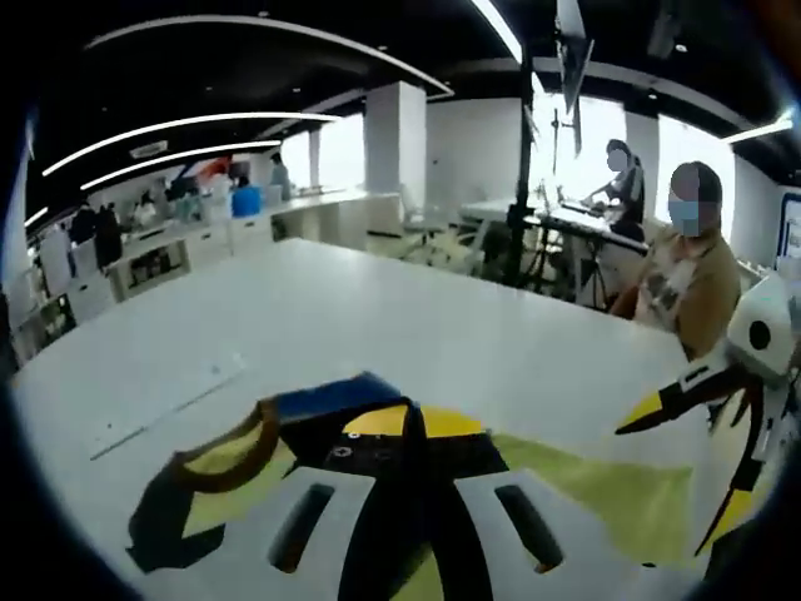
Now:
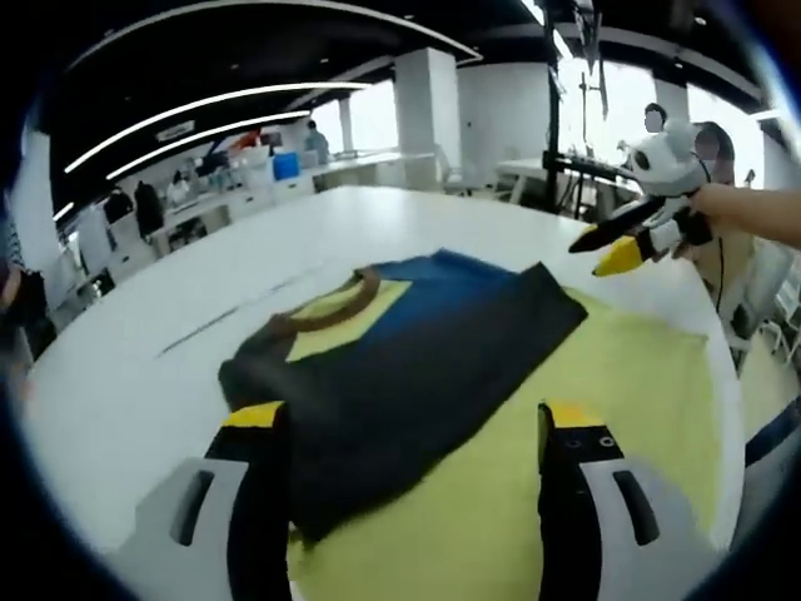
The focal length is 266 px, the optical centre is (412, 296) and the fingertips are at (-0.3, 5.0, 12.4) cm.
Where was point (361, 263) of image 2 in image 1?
[273, 386]
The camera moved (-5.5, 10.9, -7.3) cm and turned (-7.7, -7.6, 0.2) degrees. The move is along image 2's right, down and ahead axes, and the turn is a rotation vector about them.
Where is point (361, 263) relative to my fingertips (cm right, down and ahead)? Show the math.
Same point in image 1: (273, 386)
Lens distortion: too large to triangulate
Depth ~ 36.0 cm
Right of the camera = (x - centre x) * depth / focal length = (361 - 412) * 36.0 / 266 = -6.9 cm
Down from the camera = (y - centre y) * depth / focal length = (263 - 296) * 36.0 / 266 = -4.5 cm
Offset = (right, down, depth) - fingertips = (-6.9, -4.5, 36.0) - (-0.3, 5.0, 12.4) = (-6.6, -9.5, 23.6) cm
Is that point where the fingertips would close? no
